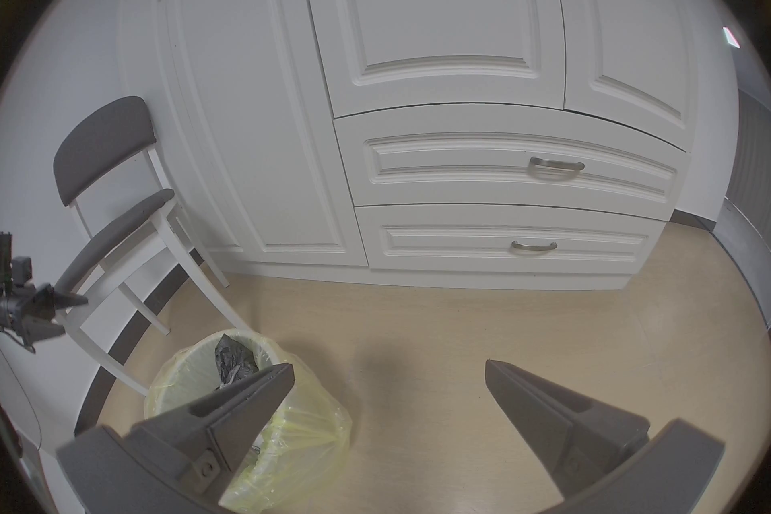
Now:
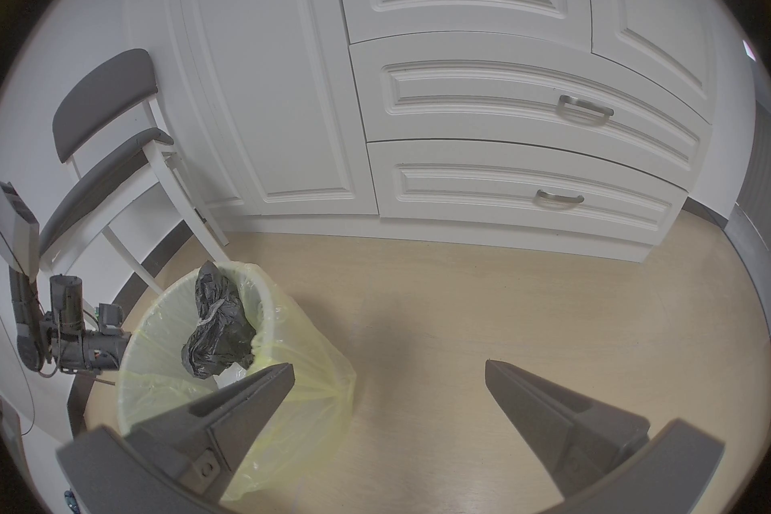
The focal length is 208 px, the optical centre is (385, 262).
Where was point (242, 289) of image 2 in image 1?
[258, 358]
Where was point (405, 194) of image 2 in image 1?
[391, 249]
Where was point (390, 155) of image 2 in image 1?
[376, 217]
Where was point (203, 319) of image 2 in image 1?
[224, 383]
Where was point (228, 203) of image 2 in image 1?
[228, 249]
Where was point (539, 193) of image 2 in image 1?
[513, 244]
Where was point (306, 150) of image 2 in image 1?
[300, 210]
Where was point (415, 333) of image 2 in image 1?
[403, 376]
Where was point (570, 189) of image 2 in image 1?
[543, 238]
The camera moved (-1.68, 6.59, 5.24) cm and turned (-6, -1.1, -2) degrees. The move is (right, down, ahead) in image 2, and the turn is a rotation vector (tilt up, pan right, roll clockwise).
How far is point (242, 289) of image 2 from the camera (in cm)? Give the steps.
In image 1: (258, 358)
Lens distortion: too large to triangulate
Depth: about 19.5 cm
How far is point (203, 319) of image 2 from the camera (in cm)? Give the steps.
In image 1: (224, 383)
Lens distortion: too large to triangulate
Depth: about 16.6 cm
